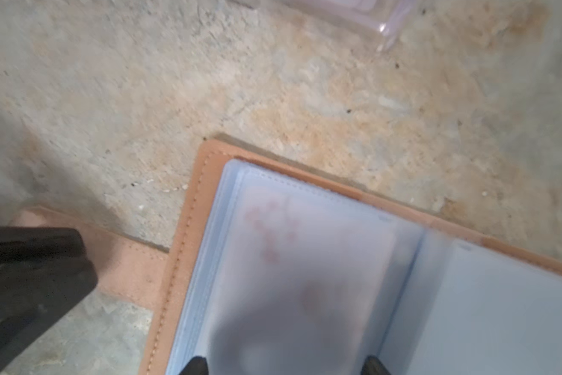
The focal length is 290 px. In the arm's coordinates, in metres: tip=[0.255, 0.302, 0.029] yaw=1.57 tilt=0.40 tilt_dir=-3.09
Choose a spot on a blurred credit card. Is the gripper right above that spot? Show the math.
Blurred credit card: at (309, 271)
Where the gripper would land: (283, 348)
Gap right in the picture ≈ 0.009 m
Gap up in the picture ≈ 0.027 m
Picture right, in the arm's axes = (cos(yaw), sin(yaw)) = (cos(1.57), sin(1.57)) = (0.001, 1.000)
Picture up, in the arm's axes = (-sin(yaw), cos(yaw)) = (-1.000, 0.001)
Move = gap right × picture right + gap up × picture up = 0.009 × (0.001, 1.000) + 0.027 × (-1.000, 0.001) = (-0.027, 0.009) m
Goal = tip + move = (0.255, 0.302) + (-0.027, 0.009) = (0.228, 0.311) m
Length of the move = √((-0.027)² + 0.009²) = 0.028 m
Lined up (within 0.02 m)? 0.028 ≥ 0.02, so no
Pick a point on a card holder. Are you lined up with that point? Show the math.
Card holder: at (190, 216)
Where the gripper would land: (283, 348)
Gap right in the picture ≈ -0.035 m
Gap up in the picture ≈ 0.046 m
Picture right, in the arm's axes = (cos(yaw), sin(yaw)) = (cos(1.57), sin(1.57)) = (0.001, 1.000)
Picture up, in the arm's axes = (-sin(yaw), cos(yaw)) = (-1.000, 0.001)
Move = gap right × picture right + gap up × picture up = -0.035 × (0.001, 1.000) + 0.046 × (-1.000, 0.001) = (-0.046, -0.035) m
Goal = tip + move = (0.255, 0.302) + (-0.046, -0.035) = (0.209, 0.267) m
Length of the move = √((-0.046)² + (-0.035)²) = 0.058 m
Lined up (within 0.02 m)? 0.058 ≥ 0.02, so no
